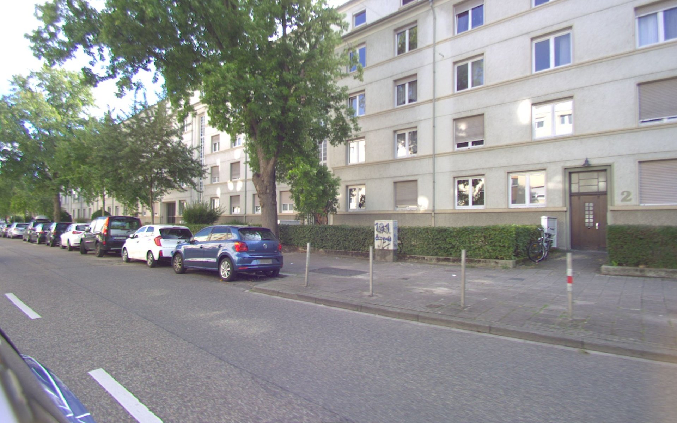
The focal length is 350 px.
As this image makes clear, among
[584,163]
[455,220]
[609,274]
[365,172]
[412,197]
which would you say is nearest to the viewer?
[609,274]

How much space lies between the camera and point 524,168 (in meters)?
16.3

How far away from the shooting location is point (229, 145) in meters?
32.9

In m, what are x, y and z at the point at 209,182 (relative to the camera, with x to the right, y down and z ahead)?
(-12.34, -2.68, 35.12)

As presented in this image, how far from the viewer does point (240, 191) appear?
103ft

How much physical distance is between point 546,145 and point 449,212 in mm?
5358

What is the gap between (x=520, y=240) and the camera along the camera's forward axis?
10361mm

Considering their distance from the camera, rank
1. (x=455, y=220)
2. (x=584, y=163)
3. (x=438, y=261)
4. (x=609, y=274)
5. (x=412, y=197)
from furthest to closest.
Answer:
1. (x=412, y=197)
2. (x=455, y=220)
3. (x=584, y=163)
4. (x=438, y=261)
5. (x=609, y=274)

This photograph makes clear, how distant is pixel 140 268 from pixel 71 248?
10235mm

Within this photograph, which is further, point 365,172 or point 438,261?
point 365,172

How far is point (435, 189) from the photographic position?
19.1m

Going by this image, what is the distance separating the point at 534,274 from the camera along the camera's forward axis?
8732 millimetres

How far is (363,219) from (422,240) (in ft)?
34.8

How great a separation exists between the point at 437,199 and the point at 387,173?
3550mm

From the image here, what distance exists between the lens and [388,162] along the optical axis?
69.4 ft

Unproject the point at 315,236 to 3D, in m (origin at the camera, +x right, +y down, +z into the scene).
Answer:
(-0.76, 1.07, 14.94)

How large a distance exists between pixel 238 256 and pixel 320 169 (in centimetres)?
789

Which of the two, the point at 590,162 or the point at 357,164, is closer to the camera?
the point at 590,162

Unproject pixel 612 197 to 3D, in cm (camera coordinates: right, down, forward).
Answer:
(1125, -49, 1418)

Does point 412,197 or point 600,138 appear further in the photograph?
point 412,197

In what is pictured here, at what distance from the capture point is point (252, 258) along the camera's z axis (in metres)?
8.78

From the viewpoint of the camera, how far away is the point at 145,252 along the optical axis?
40.6 feet

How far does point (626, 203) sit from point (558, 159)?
9.74 feet
